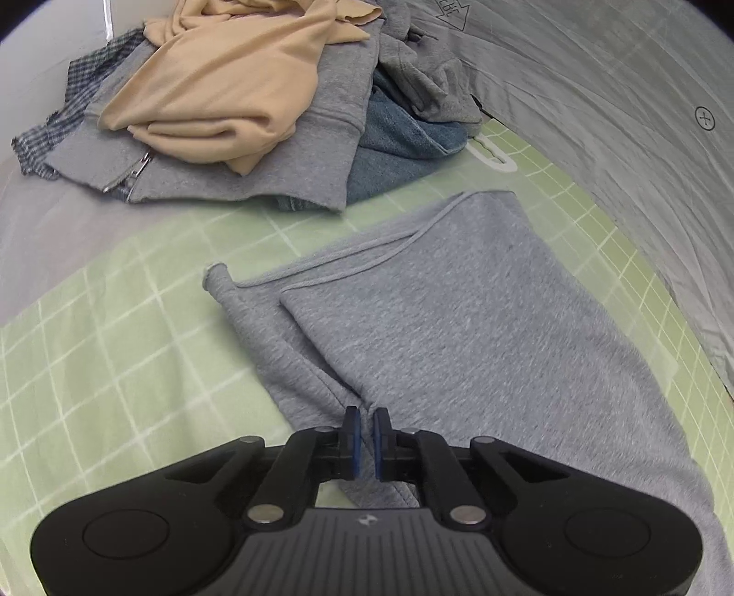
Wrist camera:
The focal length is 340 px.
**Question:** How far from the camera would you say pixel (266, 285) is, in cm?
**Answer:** 19.6

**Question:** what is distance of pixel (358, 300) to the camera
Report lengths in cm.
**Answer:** 20.3

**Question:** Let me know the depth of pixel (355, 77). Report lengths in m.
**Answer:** 0.225

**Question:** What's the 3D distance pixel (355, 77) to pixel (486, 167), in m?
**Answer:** 0.168

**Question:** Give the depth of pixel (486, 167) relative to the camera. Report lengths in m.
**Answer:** 0.315

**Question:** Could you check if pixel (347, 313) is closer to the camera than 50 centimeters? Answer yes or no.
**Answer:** Yes

